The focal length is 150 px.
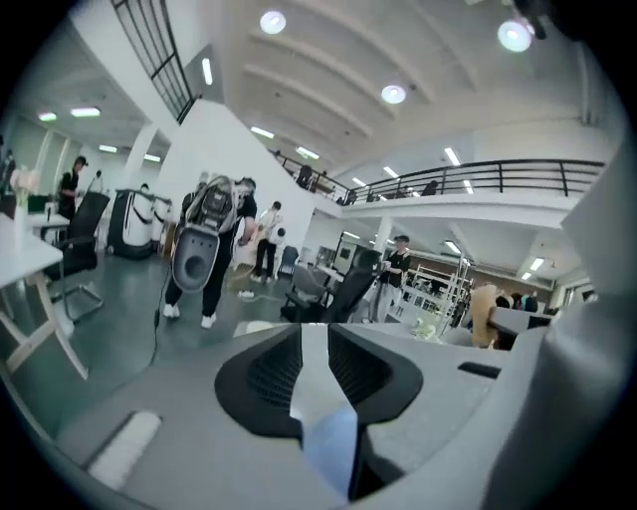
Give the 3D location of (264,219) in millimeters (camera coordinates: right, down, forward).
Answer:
(-1137, -684, 3132)

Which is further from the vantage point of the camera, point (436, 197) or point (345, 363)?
point (436, 197)

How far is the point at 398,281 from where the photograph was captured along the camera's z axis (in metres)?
2.171

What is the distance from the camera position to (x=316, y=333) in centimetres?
59.9

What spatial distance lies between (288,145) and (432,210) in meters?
6.543

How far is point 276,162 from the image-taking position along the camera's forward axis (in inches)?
127.99

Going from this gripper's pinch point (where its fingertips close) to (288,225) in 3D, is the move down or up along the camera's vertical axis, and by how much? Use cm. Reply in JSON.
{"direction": "up", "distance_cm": 69.2}

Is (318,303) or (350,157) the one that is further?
(350,157)

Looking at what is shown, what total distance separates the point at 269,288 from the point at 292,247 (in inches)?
48.79

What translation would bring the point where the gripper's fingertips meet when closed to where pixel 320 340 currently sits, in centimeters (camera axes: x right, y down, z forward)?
(1.0, 31.0, 44.7)

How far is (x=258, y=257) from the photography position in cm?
313.7

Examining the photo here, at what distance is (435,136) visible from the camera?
10.353 ft

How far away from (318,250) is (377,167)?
4452 millimetres

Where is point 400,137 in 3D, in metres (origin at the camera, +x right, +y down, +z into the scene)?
(2.887, -3.885, 4.019)

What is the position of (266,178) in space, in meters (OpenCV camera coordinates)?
(-1.172, -1.688, 3.210)

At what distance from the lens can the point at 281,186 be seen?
3435 mm

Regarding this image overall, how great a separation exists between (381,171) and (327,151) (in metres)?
2.724

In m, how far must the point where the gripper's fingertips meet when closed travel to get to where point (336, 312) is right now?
1.056

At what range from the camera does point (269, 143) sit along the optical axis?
18.992 feet

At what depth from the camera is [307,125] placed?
5024 millimetres

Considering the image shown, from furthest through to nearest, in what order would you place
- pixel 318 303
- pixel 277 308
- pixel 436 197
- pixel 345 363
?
pixel 436 197 > pixel 277 308 > pixel 318 303 > pixel 345 363

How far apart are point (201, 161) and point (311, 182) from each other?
3707mm

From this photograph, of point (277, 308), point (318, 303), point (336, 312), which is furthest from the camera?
point (277, 308)

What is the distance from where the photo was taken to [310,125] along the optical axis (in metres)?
5.010

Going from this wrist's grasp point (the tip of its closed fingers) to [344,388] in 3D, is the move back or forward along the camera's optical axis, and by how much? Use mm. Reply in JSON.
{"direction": "back", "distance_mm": 35}

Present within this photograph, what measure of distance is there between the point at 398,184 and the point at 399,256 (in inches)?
114.65

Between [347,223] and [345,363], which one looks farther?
[347,223]
